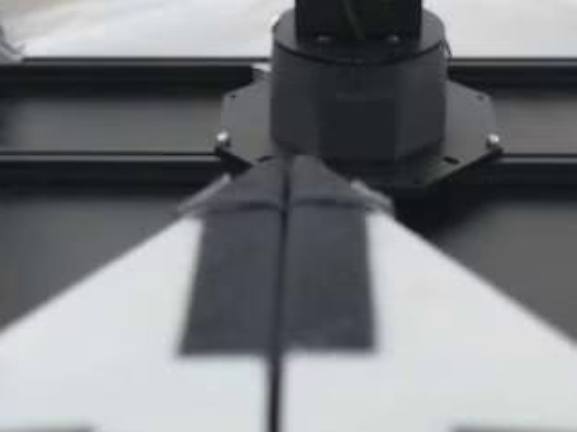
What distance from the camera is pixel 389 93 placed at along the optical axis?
2.414 feet

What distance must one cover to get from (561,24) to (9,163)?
1.652 ft

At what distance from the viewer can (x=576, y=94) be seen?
0.921m

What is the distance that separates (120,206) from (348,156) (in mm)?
167

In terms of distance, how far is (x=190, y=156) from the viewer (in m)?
0.832

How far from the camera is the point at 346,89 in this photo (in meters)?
0.739

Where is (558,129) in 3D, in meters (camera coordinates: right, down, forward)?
(0.202, -0.065, 0.865)

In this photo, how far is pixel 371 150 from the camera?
756 mm

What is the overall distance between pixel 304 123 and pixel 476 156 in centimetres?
11.5

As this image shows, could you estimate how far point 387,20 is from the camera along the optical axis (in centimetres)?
73.4

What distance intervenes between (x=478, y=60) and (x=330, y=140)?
0.225m

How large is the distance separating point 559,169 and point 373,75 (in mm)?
150

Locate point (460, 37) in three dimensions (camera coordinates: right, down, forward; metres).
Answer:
(0.150, -0.156, 1.005)

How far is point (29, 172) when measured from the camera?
0.837m

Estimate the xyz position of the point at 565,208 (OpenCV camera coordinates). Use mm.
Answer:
(187, -5, 780)

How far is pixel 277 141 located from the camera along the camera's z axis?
806mm

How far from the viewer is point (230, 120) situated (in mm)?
844

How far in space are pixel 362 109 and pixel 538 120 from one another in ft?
0.642
